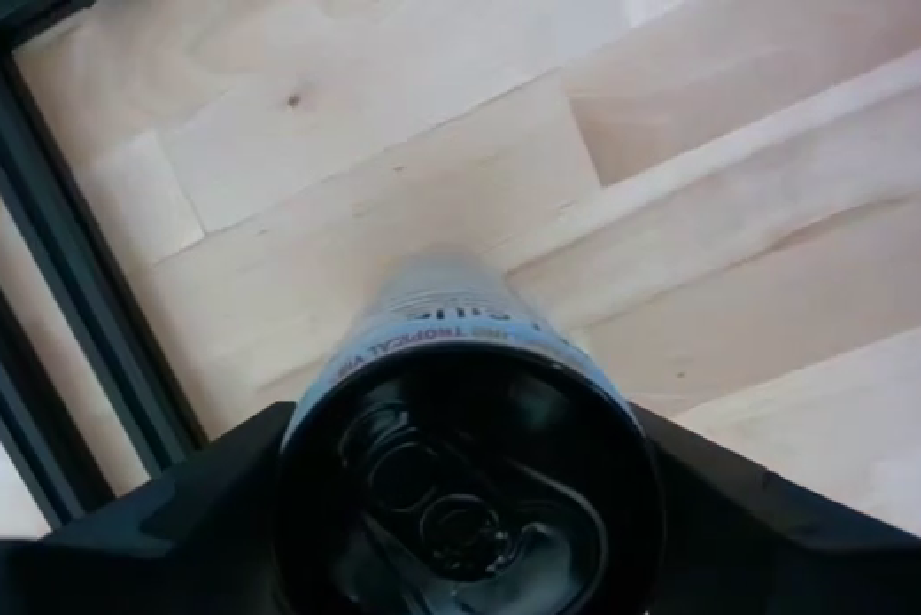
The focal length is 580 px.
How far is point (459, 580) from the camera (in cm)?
8.3
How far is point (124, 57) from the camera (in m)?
0.226
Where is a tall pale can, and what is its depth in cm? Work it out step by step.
Location: (466, 442)
Opposite edges: (280, 451), (650, 451)
Size in the image = 650 − 280 = 370 px
Actual size ≈ 5.2 cm
Depth = focal length × actual size / size in the image = 580 × 5.2 / 370 = 8.2 cm
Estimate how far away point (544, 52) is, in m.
0.208
